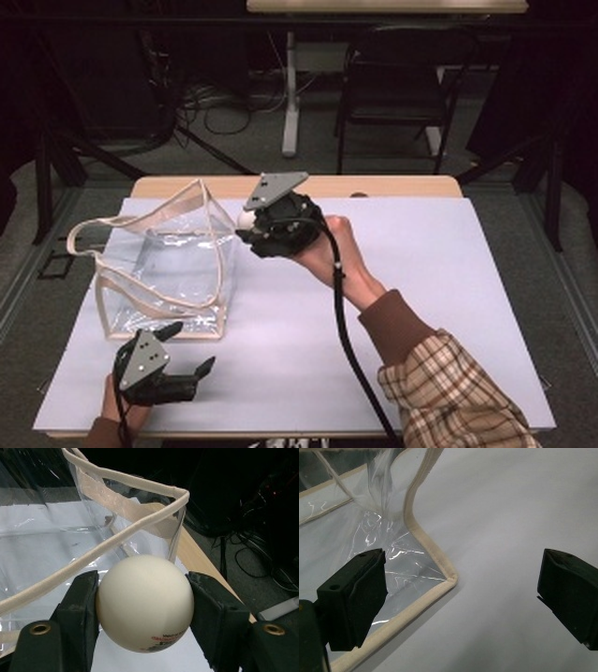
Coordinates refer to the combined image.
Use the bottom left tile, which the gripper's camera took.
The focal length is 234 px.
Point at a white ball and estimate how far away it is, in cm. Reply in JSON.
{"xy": [144, 602], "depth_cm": 8.2}
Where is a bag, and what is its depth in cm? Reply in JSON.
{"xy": [26, 549], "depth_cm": 37.7}
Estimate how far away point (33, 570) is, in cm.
35.8
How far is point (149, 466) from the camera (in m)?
1.55
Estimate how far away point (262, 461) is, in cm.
122.4
